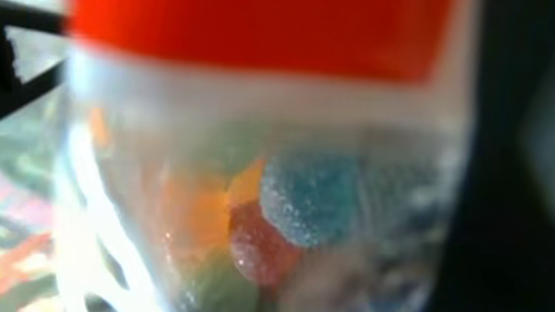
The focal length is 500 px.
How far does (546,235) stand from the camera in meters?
0.24

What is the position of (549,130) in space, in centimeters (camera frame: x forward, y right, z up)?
(23.4, 12.0, 1.2)

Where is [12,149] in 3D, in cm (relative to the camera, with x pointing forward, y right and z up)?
(105.0, -59.5, 1.3)

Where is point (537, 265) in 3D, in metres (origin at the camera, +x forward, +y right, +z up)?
(0.248, 0.120, -0.051)

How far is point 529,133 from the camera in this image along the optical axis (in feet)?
0.79

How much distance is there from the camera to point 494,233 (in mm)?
262

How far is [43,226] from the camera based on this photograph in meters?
1.19

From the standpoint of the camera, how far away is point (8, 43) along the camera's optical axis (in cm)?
22.9

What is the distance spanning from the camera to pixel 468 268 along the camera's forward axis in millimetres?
277

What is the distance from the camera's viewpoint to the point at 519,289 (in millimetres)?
257

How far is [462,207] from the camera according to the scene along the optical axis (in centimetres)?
27.4

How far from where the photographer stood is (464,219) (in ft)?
0.90
